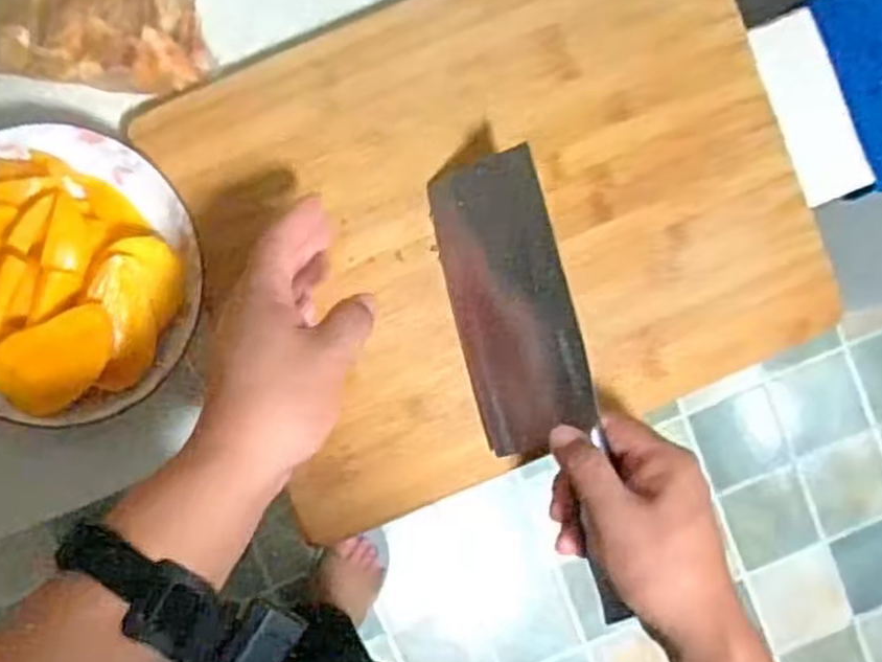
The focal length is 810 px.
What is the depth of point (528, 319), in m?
0.499
